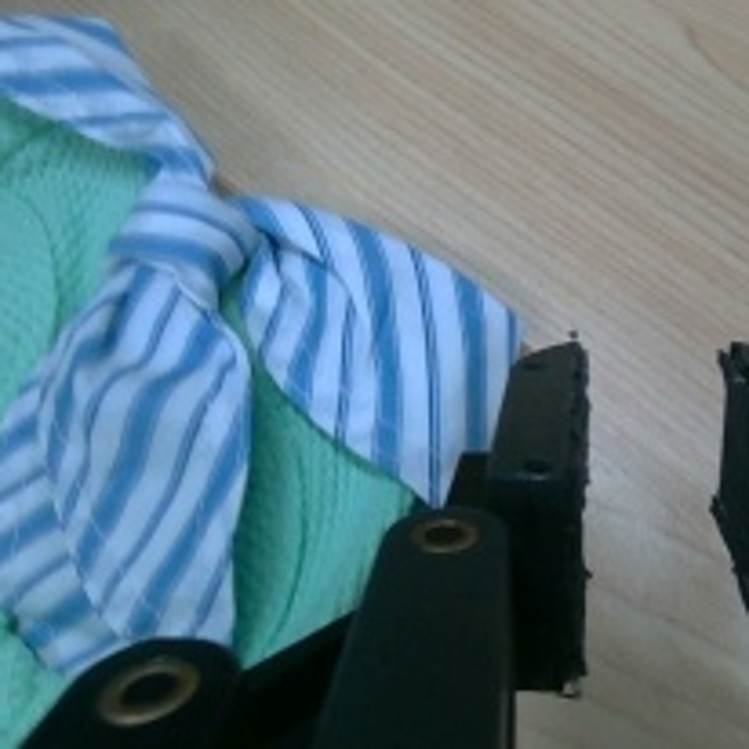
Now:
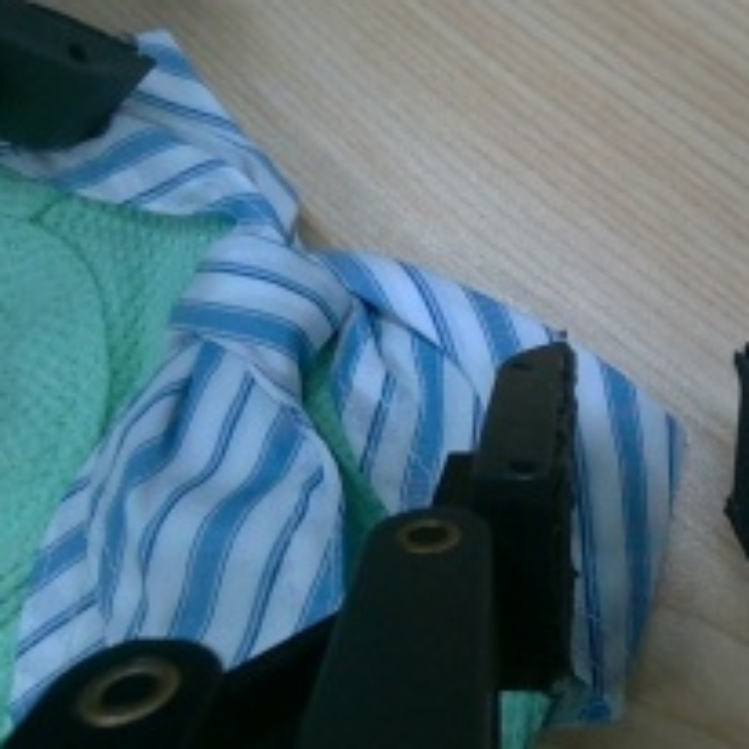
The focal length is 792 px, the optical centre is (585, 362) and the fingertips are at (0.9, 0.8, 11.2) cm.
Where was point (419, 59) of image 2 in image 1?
[324, 63]
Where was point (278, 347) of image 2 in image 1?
[200, 267]
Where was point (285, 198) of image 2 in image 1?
[206, 158]
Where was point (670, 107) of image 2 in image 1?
[525, 93]
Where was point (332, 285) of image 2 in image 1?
[243, 221]
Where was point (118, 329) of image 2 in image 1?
[64, 265]
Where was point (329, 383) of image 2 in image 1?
[238, 297]
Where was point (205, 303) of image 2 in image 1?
[139, 234]
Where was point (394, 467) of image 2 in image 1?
[284, 352]
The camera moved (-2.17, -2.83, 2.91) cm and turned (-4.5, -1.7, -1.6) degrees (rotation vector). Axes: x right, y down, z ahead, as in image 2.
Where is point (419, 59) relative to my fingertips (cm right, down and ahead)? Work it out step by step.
Match in image 1: (324, 63)
Lens distortion: small
Corrected for the turn = (324, 63) rotated by (4.5, 1.7, 1.6) degrees = (351, -14)
Shift in y = -14 − 59 = -73 px
Pixels from centre = -14 − 362 = -376 px
Depth = (focal length × move down − pixels from centre × move ahead) / shift = (792 × (-2.83) − (-376) × 2.91) / (-73) = (-2241.36 − (-1094.16)) / (-73) = -1147.2 / (-73) = 15.7 cm
Right of the camera = (x − centre x) × depth / focal length = (419 − 585) × 15.7 / 792 = -3.3 cm
Down from the camera = (y − centre y) × depth / focal length = (59 − 362) × 15.7 / 792 = -6.0 cm
From the fingertips = (right, down, depth) − fingertips = (-3.3, -6.0, 15.7) − (0.9, 0.8, 11.2) = (-4.2, -6.8, 4.5) cm
Between the fingers? no
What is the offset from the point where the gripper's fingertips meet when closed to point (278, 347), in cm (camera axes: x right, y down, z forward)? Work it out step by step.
Match in image 1: (200, 267)
Lens distortion: small
Corrected for the turn = (200, 267) rotated by (4.5, 1.7, 1.6) degrees = (228, 194)
Shift in y = 194 − 347 = -153 px
Pixels from centre = 194 − 362 = -168 px
Depth = (focal length × move down − pixels from centre × move ahead) / shift = (792 × (-2.83) − (-168) × 2.91) / (-153) = (-2241.36 − (-488.88)) / (-153) = -1752.48 / (-153) = 11.5 cm
Right of the camera = (x − centre x) × depth / focal length = (278 − 585) × 11.5 / 792 = -4.5 cm
Down from the camera = (y − centre y) × depth / focal length = (347 − 362) × 11.5 / 792 = -0.2 cm
From the fingertips = (right, down, depth) − fingertips = (-4.5, -0.2, 11.5) − (0.9, 0.8, 11.2) = (-5.4, -1.0, 0.3) cm
Between the fingers? no
